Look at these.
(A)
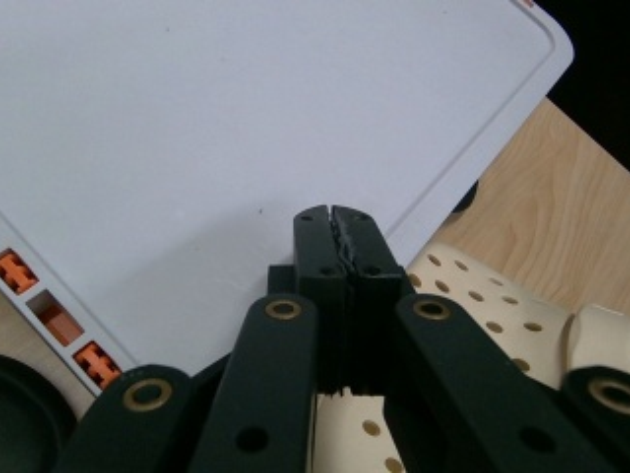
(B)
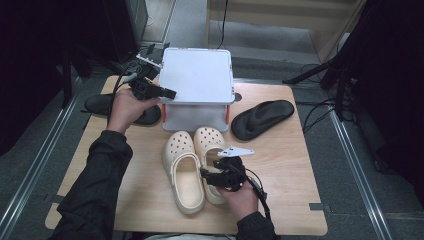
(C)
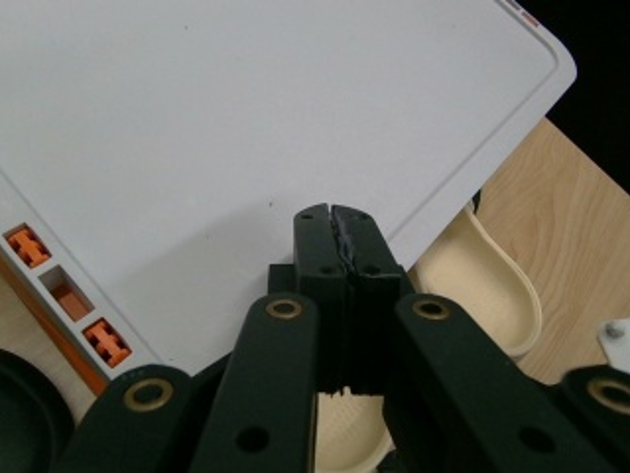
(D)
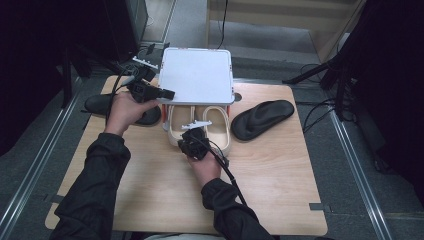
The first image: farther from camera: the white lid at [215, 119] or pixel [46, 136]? the white lid at [215, 119]
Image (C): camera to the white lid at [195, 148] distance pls 116 mm
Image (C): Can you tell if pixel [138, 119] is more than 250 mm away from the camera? no
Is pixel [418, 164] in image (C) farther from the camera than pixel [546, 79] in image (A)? no
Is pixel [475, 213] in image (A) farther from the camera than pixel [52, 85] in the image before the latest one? yes
